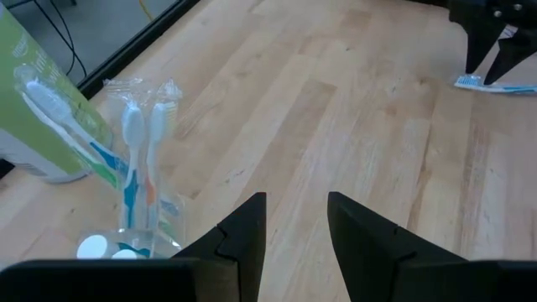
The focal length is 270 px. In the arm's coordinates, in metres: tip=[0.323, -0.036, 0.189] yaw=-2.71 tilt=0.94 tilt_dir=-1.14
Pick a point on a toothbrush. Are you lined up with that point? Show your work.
Toothbrush: at (132, 124)
Spot straight below the gripper: (281, 282)
Offset right in the picture: about -0.105 m
Offset up in the picture: about 0.075 m
Picture right, in the arm's axes = (cos(yaw), sin(yaw)) = (cos(-2.71), sin(-2.71)) = (-0.908, -0.418)
Picture up, in the arm's axes = (-sin(yaw), cos(yaw)) = (0.418, -0.908)
Move = offset right * picture right + offset up * picture up = -0.105 * (-0.908, -0.418) + 0.075 * (0.418, -0.908) = (0.127, -0.024) m
Goal = tip + move = (0.323, -0.036) + (0.127, -0.024) = (0.450, -0.060) m
Distance to move = sqrt(0.127^2 + (-0.024)^2) = 0.129 m
Lined up (within 0.02 m)? 0.129 >= 0.02, so no
